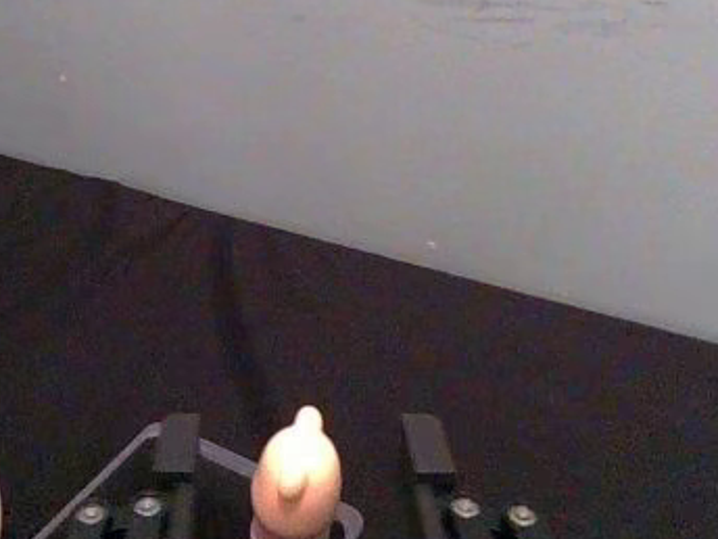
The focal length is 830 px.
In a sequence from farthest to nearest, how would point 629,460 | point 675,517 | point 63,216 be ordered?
point 63,216 → point 629,460 → point 675,517

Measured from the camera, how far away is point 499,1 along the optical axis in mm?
400

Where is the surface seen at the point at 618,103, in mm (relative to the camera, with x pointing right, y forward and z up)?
(123, 402, 80)

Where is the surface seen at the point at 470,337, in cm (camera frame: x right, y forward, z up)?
(5.6, 43.5, -3.4)

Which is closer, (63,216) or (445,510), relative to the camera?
(445,510)

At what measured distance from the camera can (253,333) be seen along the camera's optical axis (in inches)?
17.35

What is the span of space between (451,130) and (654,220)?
11.0 centimetres

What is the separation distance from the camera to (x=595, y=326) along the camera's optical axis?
1.442 ft

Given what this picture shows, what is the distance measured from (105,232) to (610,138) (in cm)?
31.4

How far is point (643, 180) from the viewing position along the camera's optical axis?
1.365 ft

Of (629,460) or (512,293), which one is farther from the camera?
(512,293)

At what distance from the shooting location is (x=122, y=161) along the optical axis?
23.02 inches

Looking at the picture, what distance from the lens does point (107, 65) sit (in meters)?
0.543

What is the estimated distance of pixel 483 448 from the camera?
37.4 centimetres

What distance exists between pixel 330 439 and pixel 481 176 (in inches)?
6.62

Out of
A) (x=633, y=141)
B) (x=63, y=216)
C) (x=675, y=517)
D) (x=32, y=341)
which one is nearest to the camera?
(x=675, y=517)

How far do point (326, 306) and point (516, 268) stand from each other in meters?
0.109

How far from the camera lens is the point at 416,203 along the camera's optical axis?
48.5 centimetres

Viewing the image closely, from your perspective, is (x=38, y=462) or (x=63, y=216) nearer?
(x=38, y=462)

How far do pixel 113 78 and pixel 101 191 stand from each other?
0.276 ft

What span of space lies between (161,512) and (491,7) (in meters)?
0.331

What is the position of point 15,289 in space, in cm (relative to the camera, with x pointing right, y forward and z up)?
(-20.7, 47.9, -1.3)

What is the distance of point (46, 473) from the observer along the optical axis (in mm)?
363
